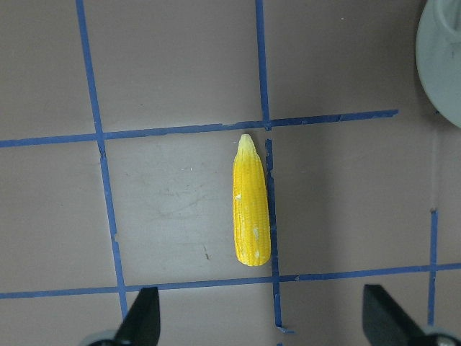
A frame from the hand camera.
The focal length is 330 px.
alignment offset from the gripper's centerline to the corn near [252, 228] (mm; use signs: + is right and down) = 12, 48
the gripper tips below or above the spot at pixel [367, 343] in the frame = above
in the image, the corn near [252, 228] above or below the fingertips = above
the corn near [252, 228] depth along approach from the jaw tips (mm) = 285
